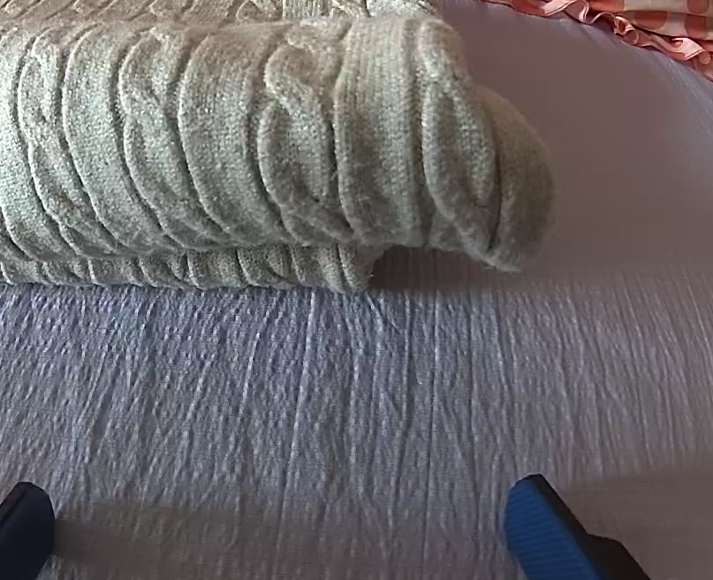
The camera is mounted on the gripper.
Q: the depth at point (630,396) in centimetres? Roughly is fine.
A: Depth: 14 centimeters.
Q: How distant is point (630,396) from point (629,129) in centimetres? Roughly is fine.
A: Looks like 15 centimeters.
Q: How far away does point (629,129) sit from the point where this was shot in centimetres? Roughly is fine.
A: 23 centimeters.
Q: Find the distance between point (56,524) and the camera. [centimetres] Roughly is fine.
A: The depth is 10 centimeters.
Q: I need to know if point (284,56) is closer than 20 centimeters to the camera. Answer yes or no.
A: yes
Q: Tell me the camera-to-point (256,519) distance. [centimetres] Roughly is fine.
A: About 11 centimeters.
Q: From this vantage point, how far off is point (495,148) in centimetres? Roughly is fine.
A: Close to 8 centimeters.
